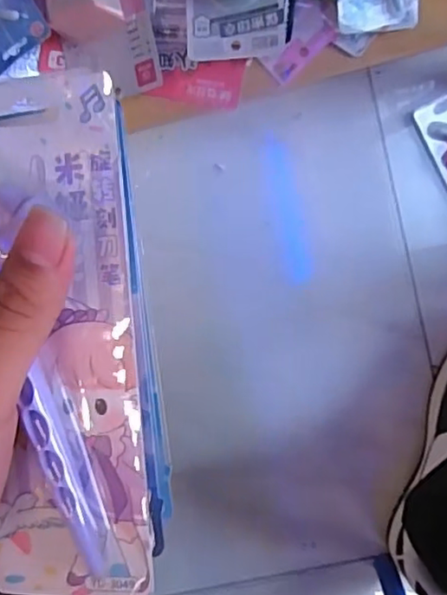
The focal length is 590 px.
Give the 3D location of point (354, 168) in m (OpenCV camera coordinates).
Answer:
(0.134, -0.134, 0.620)

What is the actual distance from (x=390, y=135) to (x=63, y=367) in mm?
500

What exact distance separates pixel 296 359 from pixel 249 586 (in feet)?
0.879

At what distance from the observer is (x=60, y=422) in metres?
0.204

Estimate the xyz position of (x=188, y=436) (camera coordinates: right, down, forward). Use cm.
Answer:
(-3.8, 14.6, 62.4)

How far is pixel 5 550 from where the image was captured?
21.3cm

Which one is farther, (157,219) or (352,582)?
(352,582)

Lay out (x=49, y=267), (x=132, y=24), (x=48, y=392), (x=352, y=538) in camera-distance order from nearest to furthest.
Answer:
(x=49, y=267) < (x=48, y=392) < (x=132, y=24) < (x=352, y=538)

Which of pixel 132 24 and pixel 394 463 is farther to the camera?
pixel 394 463

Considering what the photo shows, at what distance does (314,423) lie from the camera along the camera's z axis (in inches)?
25.73

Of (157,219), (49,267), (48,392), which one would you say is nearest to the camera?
(49,267)

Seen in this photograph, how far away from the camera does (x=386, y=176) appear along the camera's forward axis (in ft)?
2.027

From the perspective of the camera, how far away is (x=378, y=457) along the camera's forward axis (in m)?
0.670

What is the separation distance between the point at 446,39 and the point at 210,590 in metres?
0.603

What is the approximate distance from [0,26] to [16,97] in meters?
0.291

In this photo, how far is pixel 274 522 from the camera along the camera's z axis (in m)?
0.662

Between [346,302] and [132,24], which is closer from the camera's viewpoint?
[132,24]

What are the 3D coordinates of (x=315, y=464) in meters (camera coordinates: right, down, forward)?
(0.099, 0.183, 0.661)

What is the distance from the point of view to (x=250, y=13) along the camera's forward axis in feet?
1.509

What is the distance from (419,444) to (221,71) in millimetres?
443

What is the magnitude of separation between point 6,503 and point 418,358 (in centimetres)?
52.3

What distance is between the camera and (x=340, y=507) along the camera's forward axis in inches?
26.47

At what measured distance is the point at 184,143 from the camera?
0.612m
